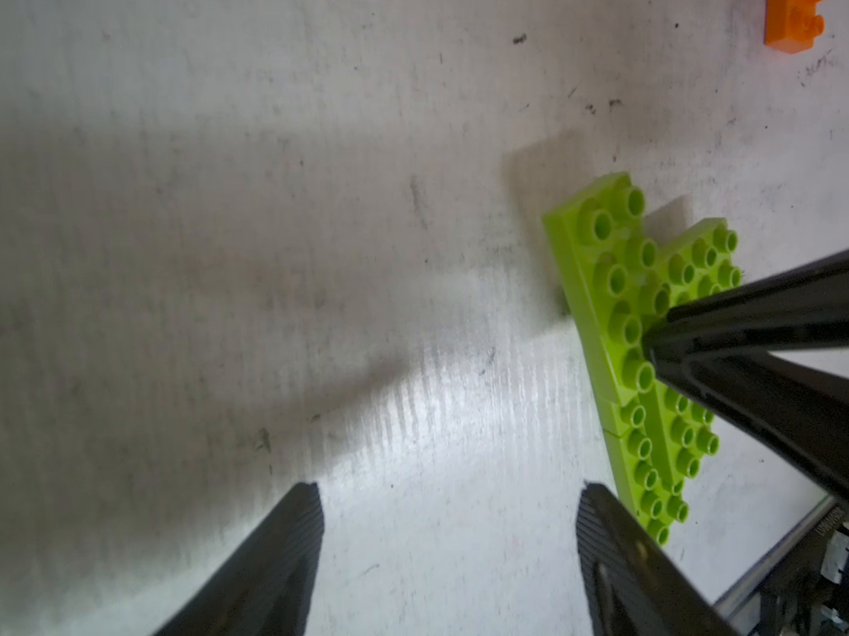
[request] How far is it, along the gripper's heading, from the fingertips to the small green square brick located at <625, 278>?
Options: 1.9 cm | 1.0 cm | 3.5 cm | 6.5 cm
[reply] 6.5 cm
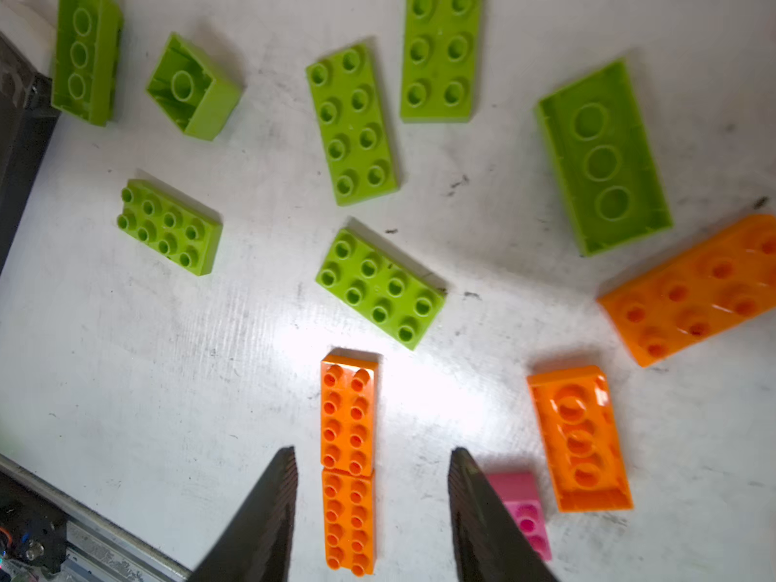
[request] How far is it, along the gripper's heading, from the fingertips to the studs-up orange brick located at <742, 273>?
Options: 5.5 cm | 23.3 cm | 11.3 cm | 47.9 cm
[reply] 5.5 cm
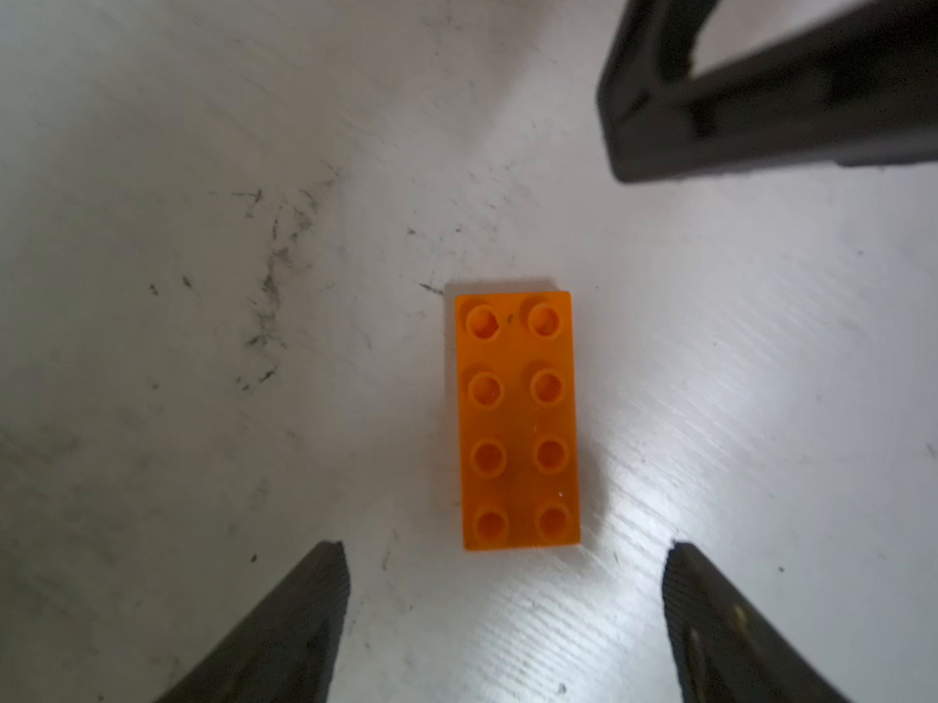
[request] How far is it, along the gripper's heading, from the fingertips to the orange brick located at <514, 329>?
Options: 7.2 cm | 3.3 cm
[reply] 3.3 cm
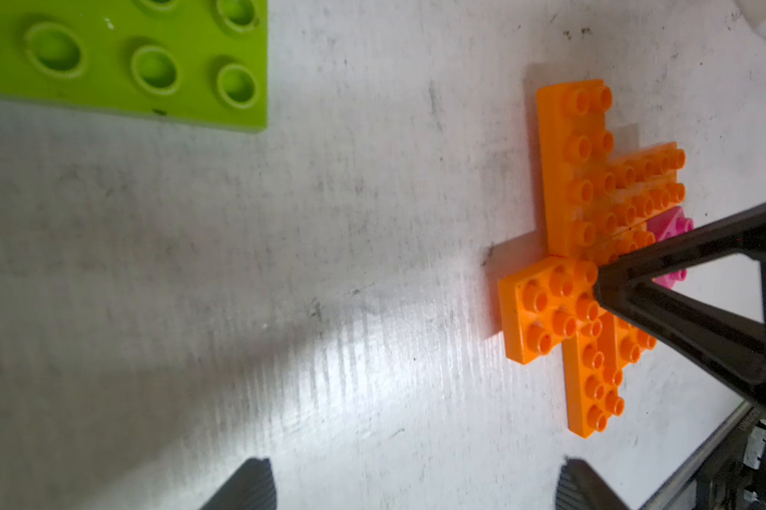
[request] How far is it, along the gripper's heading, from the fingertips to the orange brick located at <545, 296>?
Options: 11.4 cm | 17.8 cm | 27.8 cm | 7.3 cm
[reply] 7.3 cm
